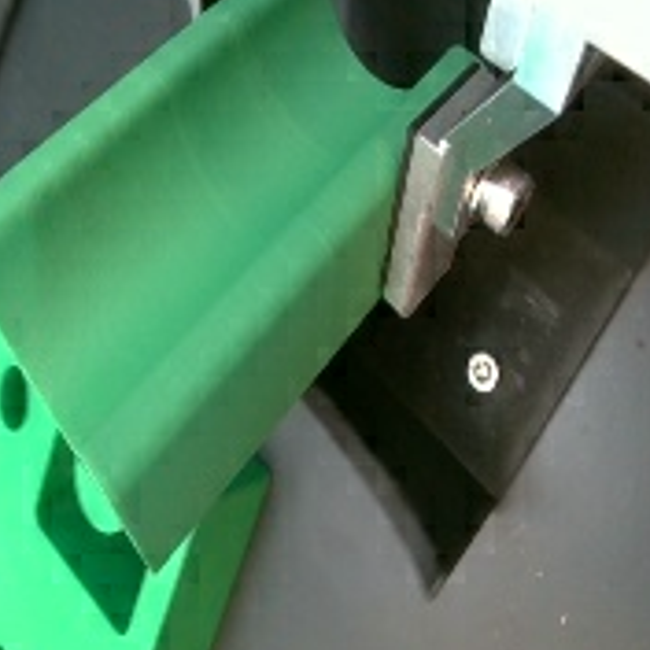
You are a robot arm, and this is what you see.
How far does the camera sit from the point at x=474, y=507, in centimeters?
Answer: 18.5 cm
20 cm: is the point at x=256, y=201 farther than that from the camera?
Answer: No
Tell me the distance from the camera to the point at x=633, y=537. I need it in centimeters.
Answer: 19.0 cm
